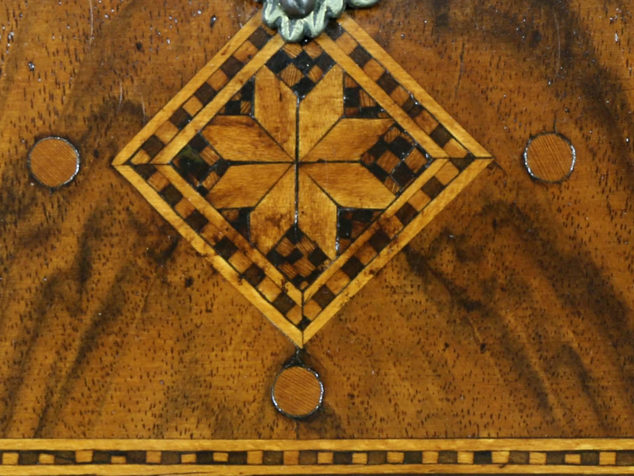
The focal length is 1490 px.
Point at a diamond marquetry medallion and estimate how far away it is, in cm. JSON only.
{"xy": [300, 168], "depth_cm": 28.6}
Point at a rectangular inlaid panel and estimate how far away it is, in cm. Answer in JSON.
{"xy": [273, 189], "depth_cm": 28.6}
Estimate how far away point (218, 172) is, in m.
0.29
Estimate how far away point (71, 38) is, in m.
0.29
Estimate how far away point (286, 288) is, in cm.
28.6
